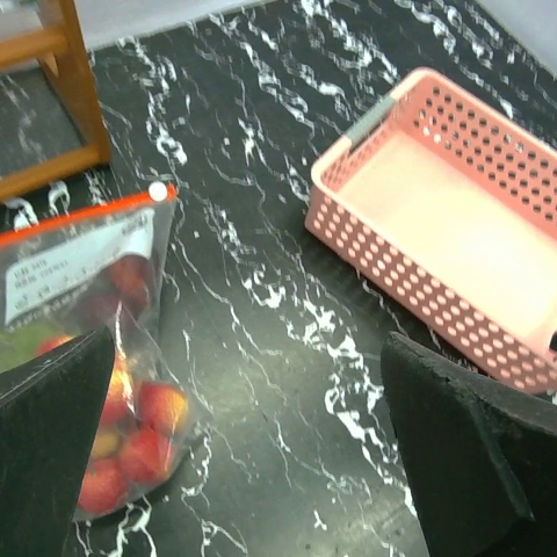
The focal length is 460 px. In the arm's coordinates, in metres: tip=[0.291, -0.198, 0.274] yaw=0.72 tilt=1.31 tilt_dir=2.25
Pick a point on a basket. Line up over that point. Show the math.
Basket: pixel (460, 214)
Where the gripper would land: (205, 434)
Error right in the picture: about 0.271 m
Error up in the picture: about 0.237 m
Picture right, in the arm's axes = (cos(yaw), sin(yaw)) = (cos(0.72), sin(0.72)) = (0.752, 0.659)
Picture up, in the arm's axes = (-sin(yaw), cos(yaw)) = (-0.659, 0.752)
Move = error right * picture right + error up * picture up = 0.271 * (0.752, 0.659) + 0.237 * (-0.659, 0.752) = (0.048, 0.357) m
New position = tip + move = (0.291, -0.198) + (0.048, 0.357) = (0.339, 0.159) m
Distance to move = sqrt(0.048^2 + 0.357^2) = 0.360 m
Lined up to begin with (within 0.02 m)? 0.360 >= 0.02, so no
